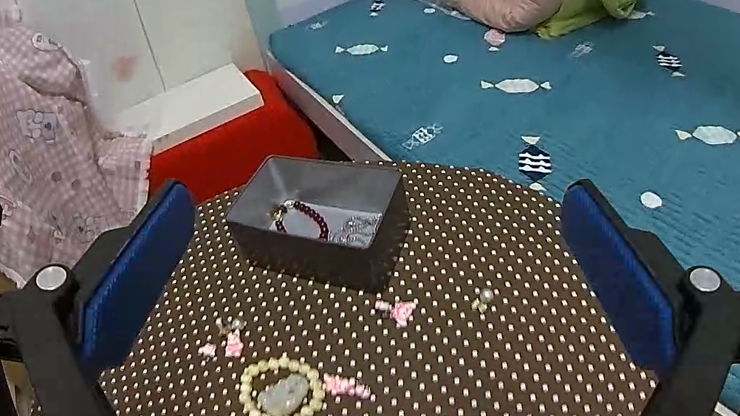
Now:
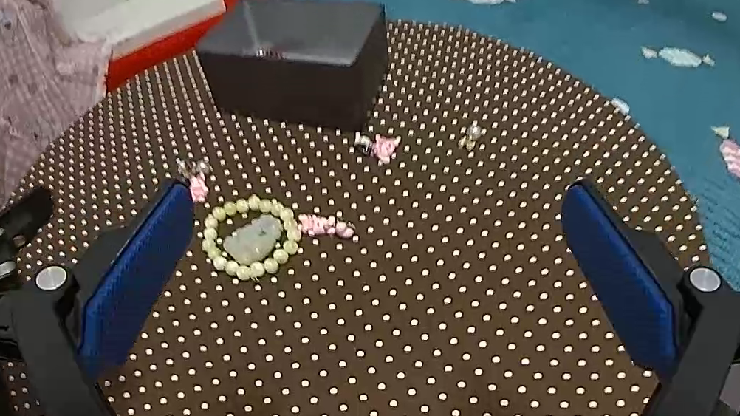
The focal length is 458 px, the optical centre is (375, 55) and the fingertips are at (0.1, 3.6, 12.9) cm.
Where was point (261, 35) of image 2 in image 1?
[287, 186]
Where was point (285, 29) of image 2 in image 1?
[310, 181]
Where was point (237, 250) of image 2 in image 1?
[269, 404]
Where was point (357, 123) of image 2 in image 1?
[377, 284]
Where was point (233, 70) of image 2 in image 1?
[260, 236]
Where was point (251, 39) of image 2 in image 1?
[278, 189]
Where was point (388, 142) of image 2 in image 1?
[406, 306]
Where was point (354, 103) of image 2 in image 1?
[373, 263]
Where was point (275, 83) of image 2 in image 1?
[297, 252]
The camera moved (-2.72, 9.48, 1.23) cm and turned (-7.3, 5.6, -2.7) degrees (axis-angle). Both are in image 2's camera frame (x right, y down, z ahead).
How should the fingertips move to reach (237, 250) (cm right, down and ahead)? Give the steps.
In image 1: (269, 404)
Lens distortion: too large to triangulate
Depth ~ 26.9 cm
Right of the camera ~ -9.0 cm
Down from the camera ~ 12.7 cm
From the fingertips = (right, down, depth) - fingertips = (-9.0, 12.7, 26.9) - (0.1, 3.6, 12.9) = (-9.1, 9.1, 14.0) cm
Is that point where the fingertips would close? no
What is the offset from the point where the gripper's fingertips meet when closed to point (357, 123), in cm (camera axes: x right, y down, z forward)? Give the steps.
In image 1: (377, 284)
Lens distortion: too large to triangulate
Depth ~ 36.0 cm
Right of the camera = (x - centre x) * depth / focal length = (357 - 375) * 36.0 / 458 = -1.4 cm
Down from the camera = (y - centre y) * depth / focal length = (123 - 55) * 36.0 / 458 = 5.3 cm
From the fingertips = (right, down, depth) - fingertips = (-1.4, 5.3, 36.0) - (0.1, 3.6, 12.9) = (-1.5, 1.7, 23.1) cm
Is that point where the fingertips would close? no
